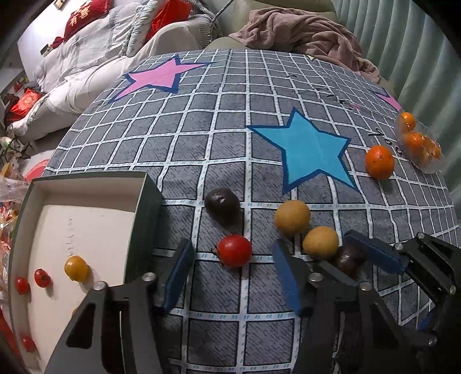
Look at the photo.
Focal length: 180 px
farther object (the yellow fruit located at (x=320, y=243) | the orange located at (x=380, y=162)): The orange.
the red tomato located at (x=234, y=248)_width: 0.022 metres.
camera range to the red tomato located at (x=234, y=248): 0.108 metres.
